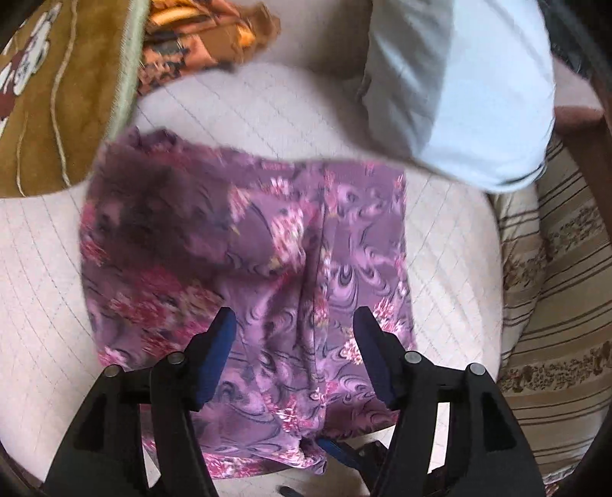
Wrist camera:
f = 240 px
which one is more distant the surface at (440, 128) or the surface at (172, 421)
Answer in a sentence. The more distant is the surface at (440, 128).
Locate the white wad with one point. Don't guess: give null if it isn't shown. null
